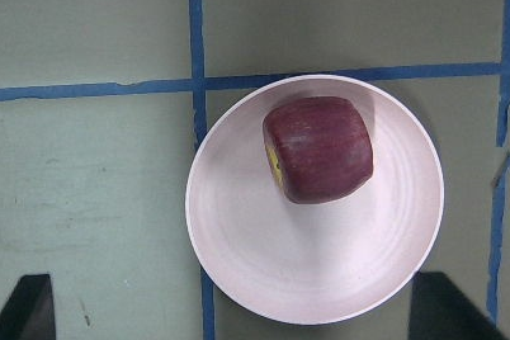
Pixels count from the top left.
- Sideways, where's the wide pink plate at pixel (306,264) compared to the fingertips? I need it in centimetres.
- right 7.8 cm
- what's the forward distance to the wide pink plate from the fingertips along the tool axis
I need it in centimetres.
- 30.5 cm
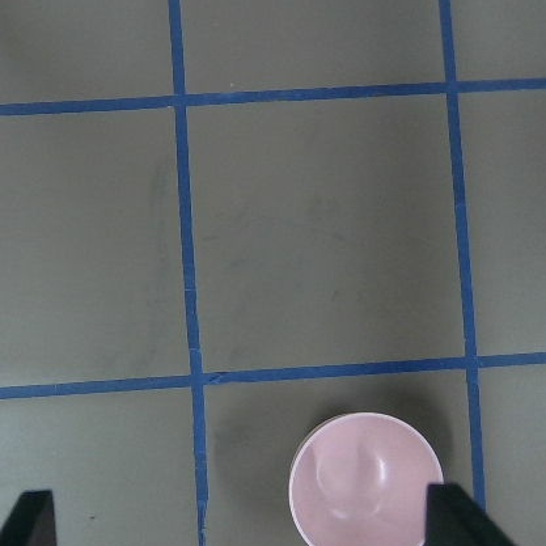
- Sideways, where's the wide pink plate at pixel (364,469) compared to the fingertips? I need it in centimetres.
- right 13.0 cm
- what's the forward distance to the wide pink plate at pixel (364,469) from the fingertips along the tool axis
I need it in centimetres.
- 33.6 cm
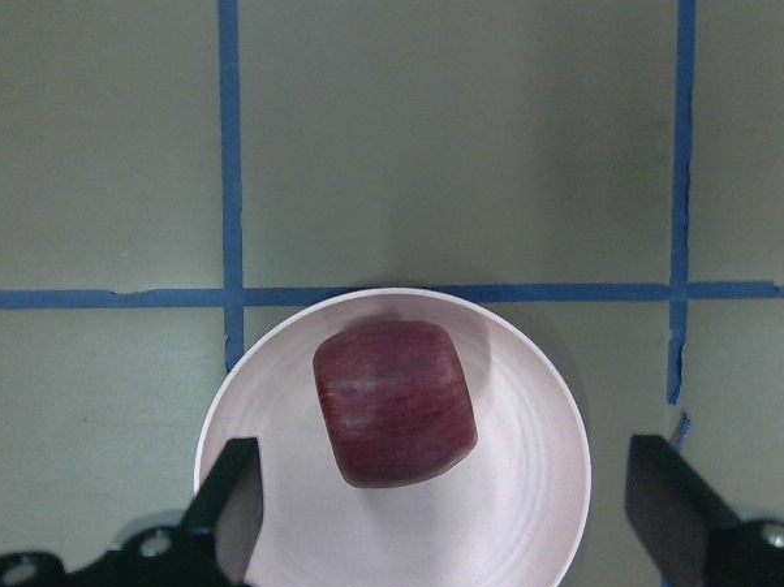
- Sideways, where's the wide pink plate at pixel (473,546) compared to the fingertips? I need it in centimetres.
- right 2.5 cm
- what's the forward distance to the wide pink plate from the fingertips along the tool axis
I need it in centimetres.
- 14.6 cm
